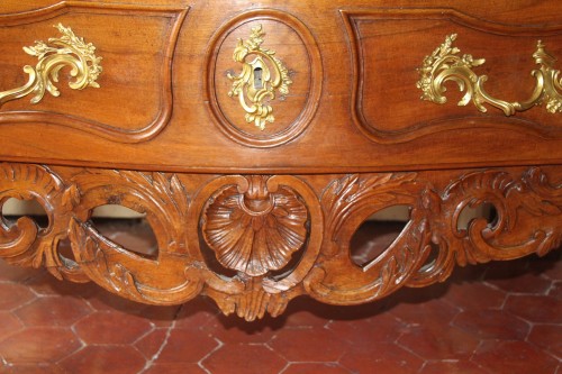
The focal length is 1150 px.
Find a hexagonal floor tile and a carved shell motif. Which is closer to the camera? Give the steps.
Hexagonal floor tile: at (109, 330), depth ≈ 203.9 cm
Carved shell motif: at (255, 226), depth ≈ 148.9 cm
Compare the depths: 148.9 < 203.9
Answer: carved shell motif
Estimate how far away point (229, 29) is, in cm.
136.2
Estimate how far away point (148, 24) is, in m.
1.361
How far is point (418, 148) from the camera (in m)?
1.449
